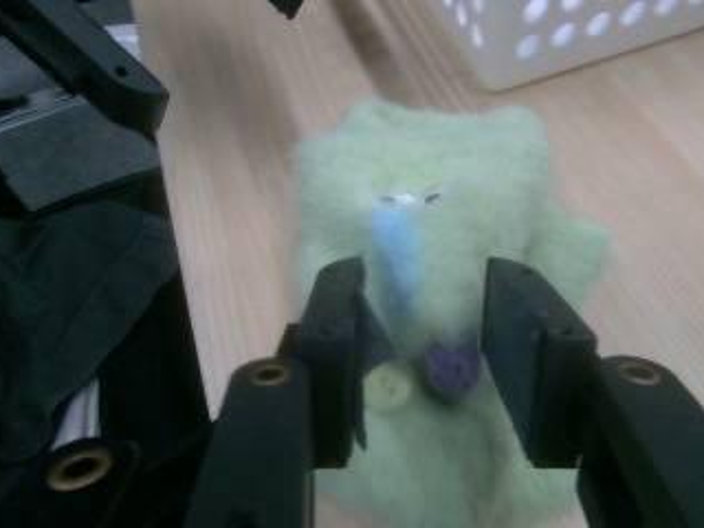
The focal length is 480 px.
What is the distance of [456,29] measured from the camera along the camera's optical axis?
20.5 centimetres

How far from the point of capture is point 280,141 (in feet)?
0.668

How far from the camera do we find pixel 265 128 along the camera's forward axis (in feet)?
0.685

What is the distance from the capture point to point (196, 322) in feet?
0.551

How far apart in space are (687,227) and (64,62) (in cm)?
19.6

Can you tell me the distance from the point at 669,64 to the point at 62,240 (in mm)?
332

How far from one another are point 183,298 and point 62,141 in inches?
43.02

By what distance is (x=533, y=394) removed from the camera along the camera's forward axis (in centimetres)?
6.9

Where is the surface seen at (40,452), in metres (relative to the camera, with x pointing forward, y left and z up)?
(0.232, 0.146, -0.088)

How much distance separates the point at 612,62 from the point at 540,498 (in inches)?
7.15

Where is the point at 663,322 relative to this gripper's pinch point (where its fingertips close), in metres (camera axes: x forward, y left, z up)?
(0.031, -0.082, -0.012)

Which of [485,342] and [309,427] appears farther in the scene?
[485,342]

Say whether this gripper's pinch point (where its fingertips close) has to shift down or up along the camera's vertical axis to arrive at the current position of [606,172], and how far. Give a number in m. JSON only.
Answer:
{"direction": "up", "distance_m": 0.041}

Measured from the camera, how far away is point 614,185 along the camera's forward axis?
0.169 meters

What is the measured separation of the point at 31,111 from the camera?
1222 millimetres

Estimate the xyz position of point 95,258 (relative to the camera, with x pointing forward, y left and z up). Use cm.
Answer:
(28.5, 14.8, 0.3)

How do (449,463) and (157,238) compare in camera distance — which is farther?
(157,238)

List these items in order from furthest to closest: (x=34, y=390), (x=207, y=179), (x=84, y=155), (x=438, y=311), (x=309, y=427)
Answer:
(x=84, y=155) > (x=34, y=390) > (x=207, y=179) > (x=438, y=311) > (x=309, y=427)

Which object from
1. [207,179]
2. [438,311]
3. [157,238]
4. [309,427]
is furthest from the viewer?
[157,238]

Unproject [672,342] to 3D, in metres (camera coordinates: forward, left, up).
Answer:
(0.140, -0.098, -0.024)

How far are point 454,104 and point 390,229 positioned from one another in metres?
0.129

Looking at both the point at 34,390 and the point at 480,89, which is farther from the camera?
the point at 34,390

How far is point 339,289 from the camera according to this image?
8.2cm

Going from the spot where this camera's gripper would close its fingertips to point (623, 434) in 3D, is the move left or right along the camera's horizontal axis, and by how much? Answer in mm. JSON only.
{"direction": "right", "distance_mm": 17}

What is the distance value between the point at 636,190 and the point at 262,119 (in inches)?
6.04

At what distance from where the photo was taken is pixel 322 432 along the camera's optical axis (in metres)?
0.071

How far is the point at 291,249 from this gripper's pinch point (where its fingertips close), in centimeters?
7.6
